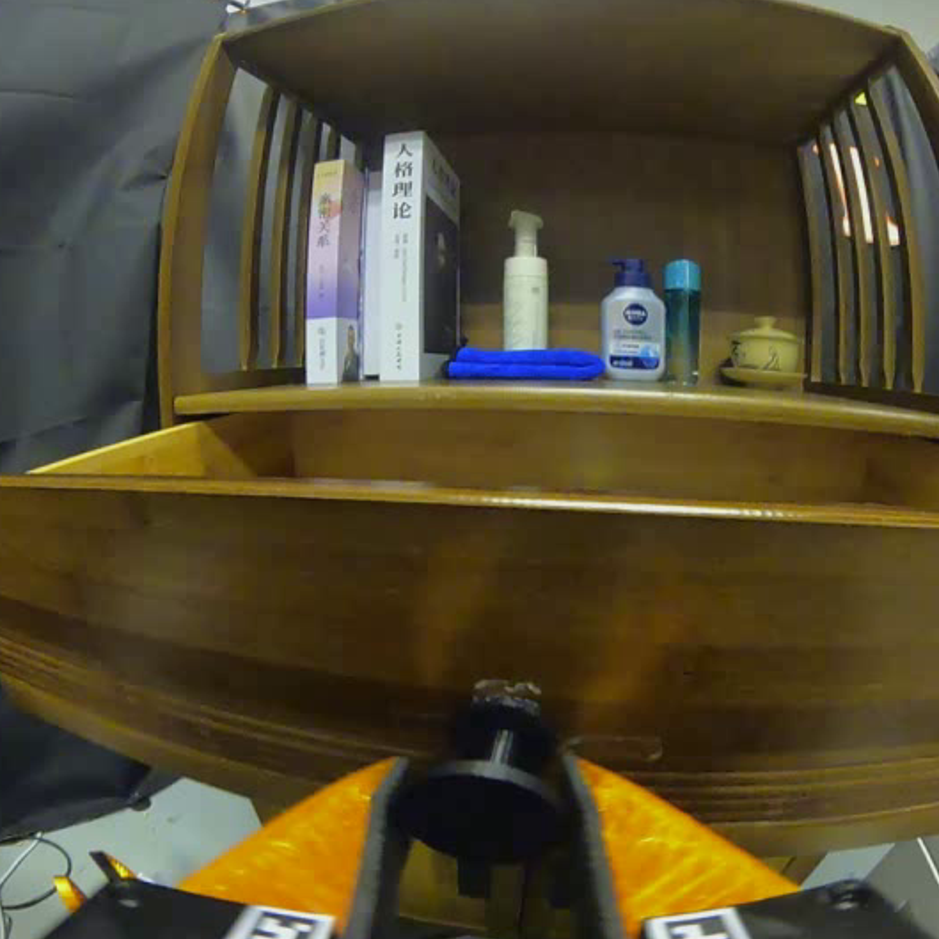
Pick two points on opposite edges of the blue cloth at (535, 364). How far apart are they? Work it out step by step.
Real size ≈ 13.1 cm
Opposite edges: (450, 362), (602, 366)
Size in the image = sqrt((602 - 450)^2 + (366 - 362)^2) = 152 px
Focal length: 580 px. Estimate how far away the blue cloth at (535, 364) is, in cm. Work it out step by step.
Depth = focal length * real size / size in the image = 580 * 13.1 / 152 = 50.0 cm
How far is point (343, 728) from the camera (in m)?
0.163
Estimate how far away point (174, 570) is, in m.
0.153
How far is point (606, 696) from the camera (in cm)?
14.3
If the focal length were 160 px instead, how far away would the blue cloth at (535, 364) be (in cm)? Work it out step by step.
Depth = focal length * real size / size in the image = 160 * 13.1 / 152 = 13.8 cm
